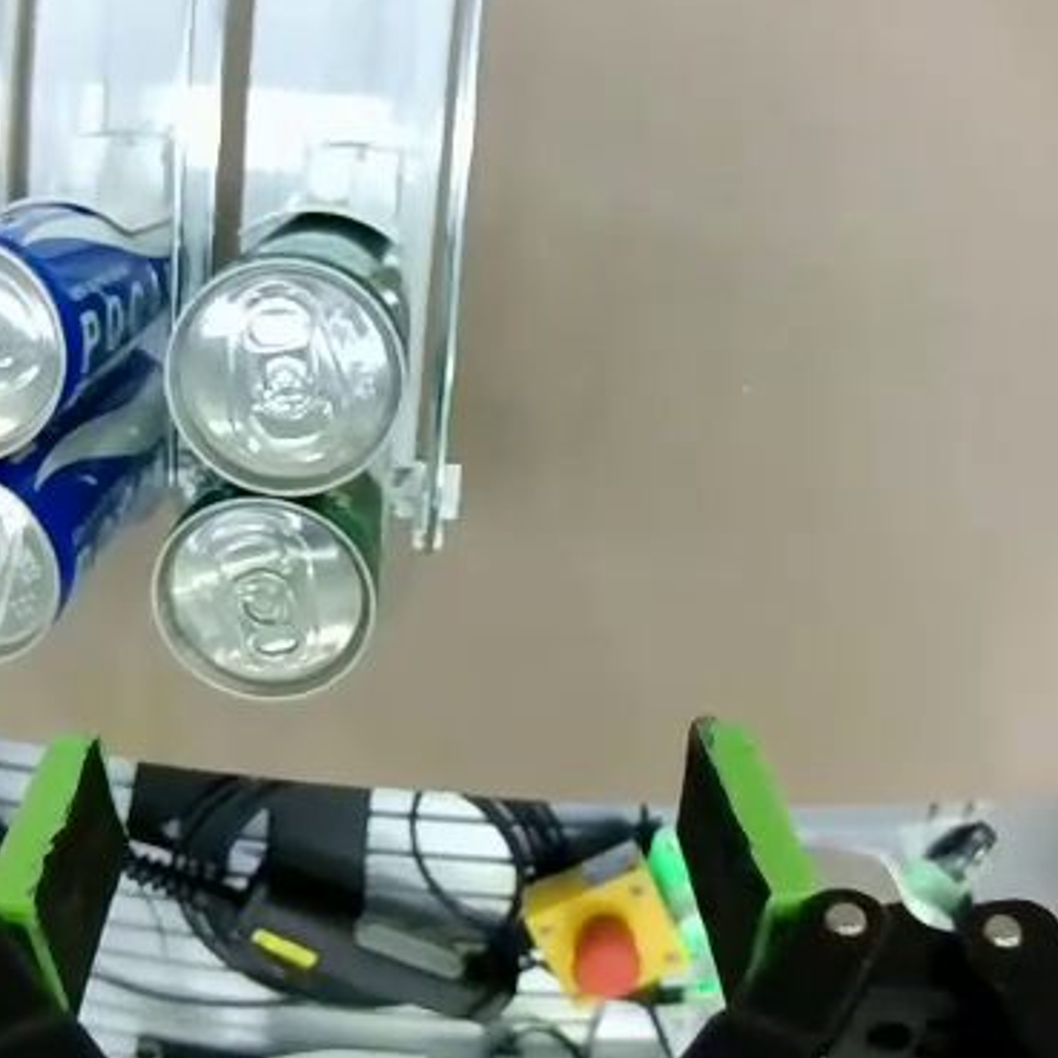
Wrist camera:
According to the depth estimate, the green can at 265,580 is twenty-three centimetres from the camera.
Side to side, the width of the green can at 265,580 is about five centimetres.
